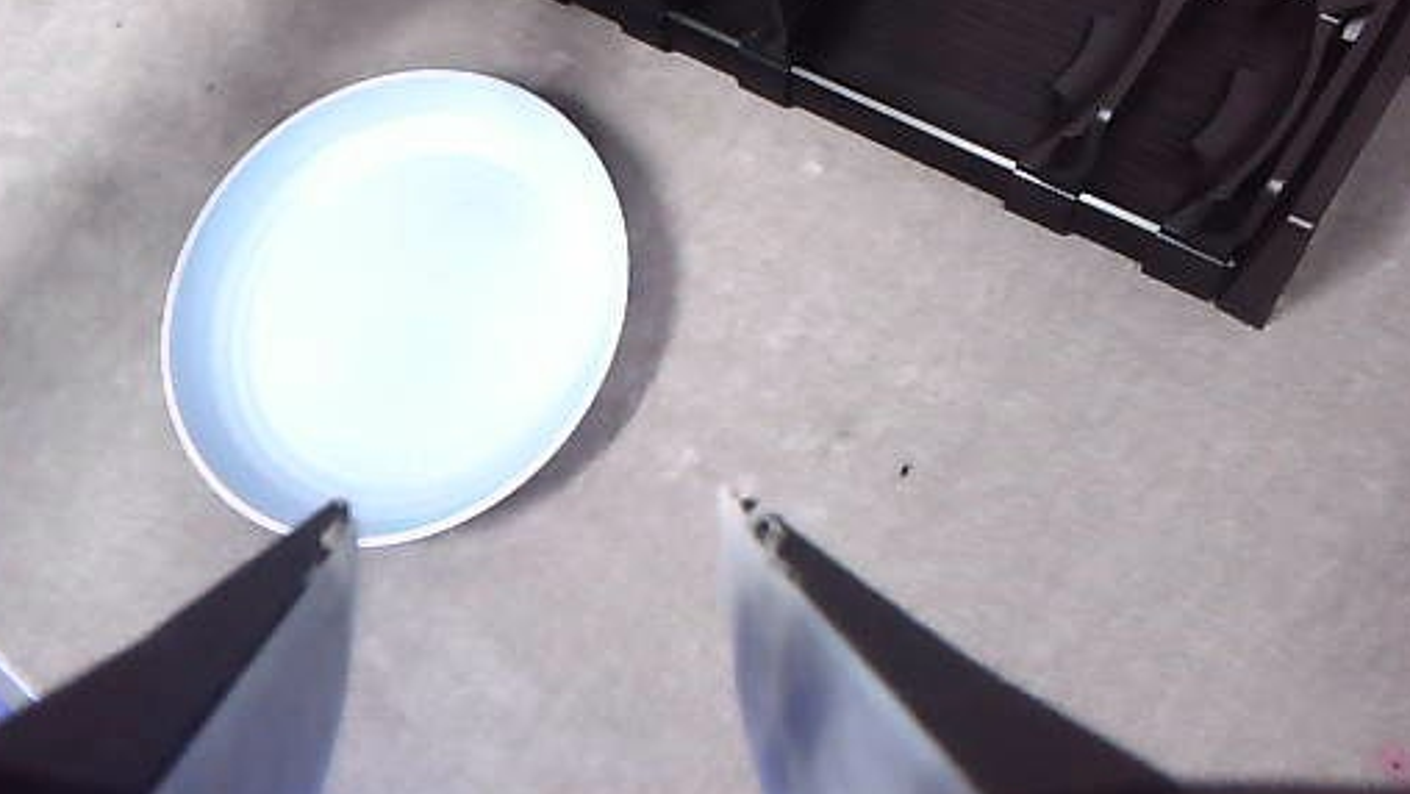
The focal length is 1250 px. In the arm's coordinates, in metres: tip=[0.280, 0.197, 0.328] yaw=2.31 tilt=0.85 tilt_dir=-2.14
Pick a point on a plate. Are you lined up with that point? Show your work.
Plate: pixel (392, 320)
Going straight down, the gripper lands at: (826, 772)
Offset right in the image ≈ -0.160 m
Offset up in the image ≈ 0.175 m
Image right, in the arm's axes = (cos(yaw), sin(yaw)) = (cos(2.31), sin(2.31)) = (-0.674, 0.739)
Image up, in the arm's axes = (-sin(yaw), cos(yaw)) = (-0.739, -0.674)
Move = offset right × image right + offset up × image up = -0.160 × (-0.674, 0.739) + 0.175 × (-0.739, -0.674) = (-0.021, -0.236) m
Goal = tip + move = (0.280, 0.197) + (-0.021, -0.236) = (0.259, -0.039) m
Length of the move = √((-0.021)² + (-0.236)²) = 0.237 m
Lined up (within 0.02 m)? 0.237 ≥ 0.02, so no
